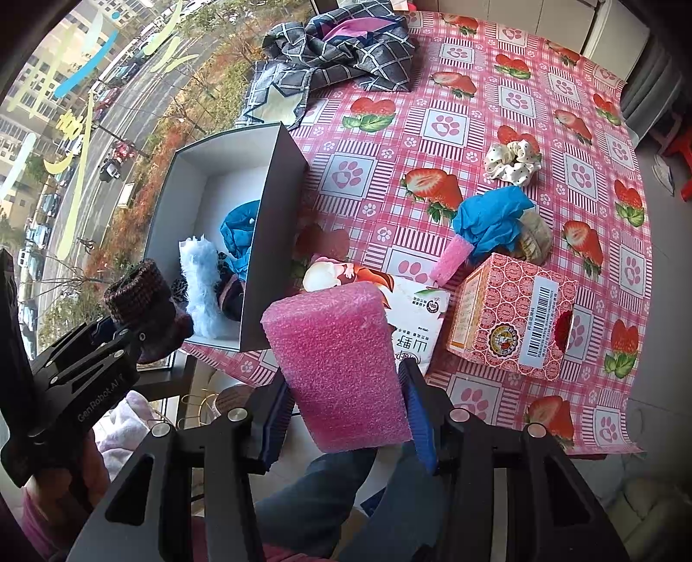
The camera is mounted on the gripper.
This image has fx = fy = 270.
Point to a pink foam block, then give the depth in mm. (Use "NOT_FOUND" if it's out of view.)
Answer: [341, 367], 100 mm
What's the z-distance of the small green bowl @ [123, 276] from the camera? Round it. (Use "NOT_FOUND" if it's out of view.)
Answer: NOT_FOUND
